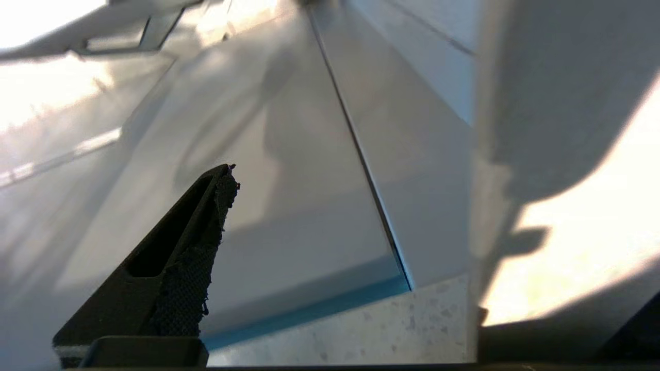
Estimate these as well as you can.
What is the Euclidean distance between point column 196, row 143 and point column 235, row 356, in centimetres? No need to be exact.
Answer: 27
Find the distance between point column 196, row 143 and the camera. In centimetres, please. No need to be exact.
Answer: 35
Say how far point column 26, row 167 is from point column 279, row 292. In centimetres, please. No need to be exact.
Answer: 54
